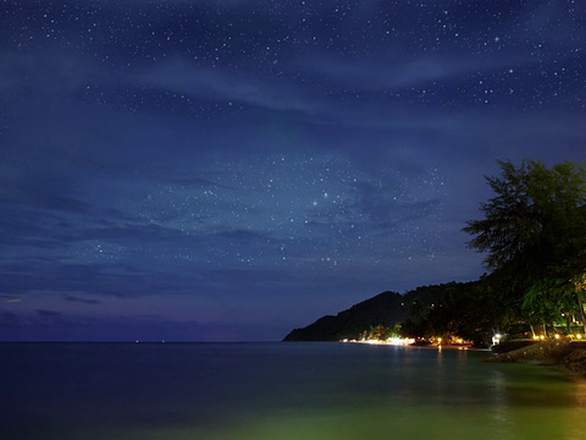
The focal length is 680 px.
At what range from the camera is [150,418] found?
87.4 feet

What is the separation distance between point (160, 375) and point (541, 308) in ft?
106

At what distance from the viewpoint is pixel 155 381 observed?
5048 centimetres

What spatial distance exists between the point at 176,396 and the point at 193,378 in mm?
17604

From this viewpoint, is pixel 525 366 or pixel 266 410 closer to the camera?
pixel 266 410

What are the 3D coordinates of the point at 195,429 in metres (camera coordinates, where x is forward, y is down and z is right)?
(22.93, 6.99, -3.23)

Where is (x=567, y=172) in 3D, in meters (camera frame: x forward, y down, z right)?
(50.38, -3.53, 20.59)

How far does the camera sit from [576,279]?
2433 cm

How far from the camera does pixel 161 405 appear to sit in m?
32.2

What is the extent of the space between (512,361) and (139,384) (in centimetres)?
3131

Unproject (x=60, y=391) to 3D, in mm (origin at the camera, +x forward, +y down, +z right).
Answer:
(43007, 10658, -14430)

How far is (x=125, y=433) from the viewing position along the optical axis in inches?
901

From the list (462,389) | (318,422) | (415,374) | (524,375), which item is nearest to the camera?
(318,422)

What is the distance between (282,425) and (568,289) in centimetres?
3024

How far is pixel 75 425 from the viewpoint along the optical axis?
25543 millimetres

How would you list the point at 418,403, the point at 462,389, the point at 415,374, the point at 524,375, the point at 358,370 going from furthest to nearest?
the point at 358,370
the point at 415,374
the point at 524,375
the point at 462,389
the point at 418,403

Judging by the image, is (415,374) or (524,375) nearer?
(524,375)

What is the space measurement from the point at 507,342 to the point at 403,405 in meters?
48.8

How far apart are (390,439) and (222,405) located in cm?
1422

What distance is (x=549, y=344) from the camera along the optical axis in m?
54.9

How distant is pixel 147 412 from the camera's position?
29106mm

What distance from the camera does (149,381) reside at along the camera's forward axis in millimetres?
50627

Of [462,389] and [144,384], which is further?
[144,384]
